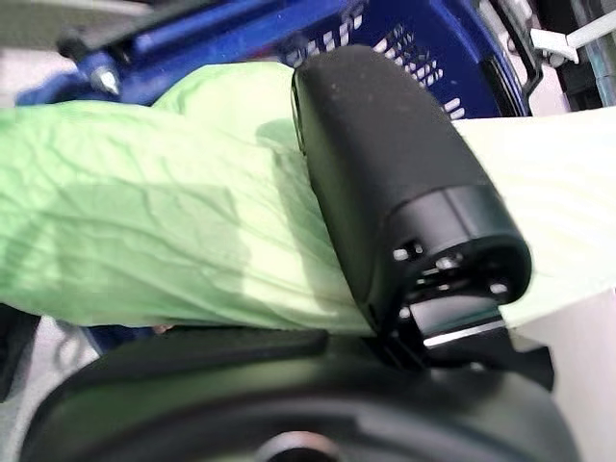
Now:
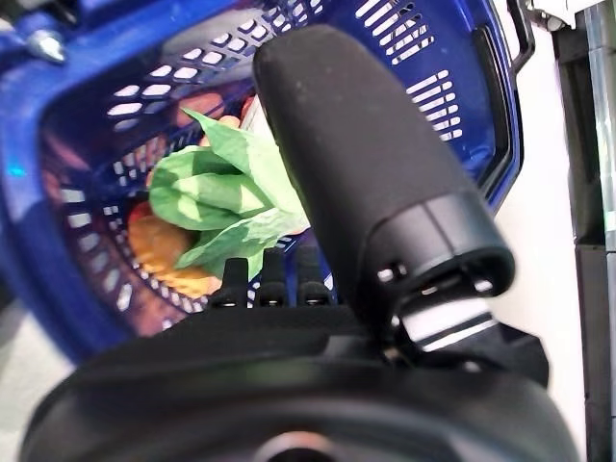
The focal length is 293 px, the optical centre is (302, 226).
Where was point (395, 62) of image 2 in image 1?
hidden
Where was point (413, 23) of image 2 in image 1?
[421, 60]
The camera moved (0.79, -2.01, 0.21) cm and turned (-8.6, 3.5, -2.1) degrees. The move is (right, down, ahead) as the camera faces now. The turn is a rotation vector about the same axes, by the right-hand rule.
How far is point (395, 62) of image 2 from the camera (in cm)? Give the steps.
Match in image 1: hidden, so can't triangulate
Depth by eye ~ 37.2 cm
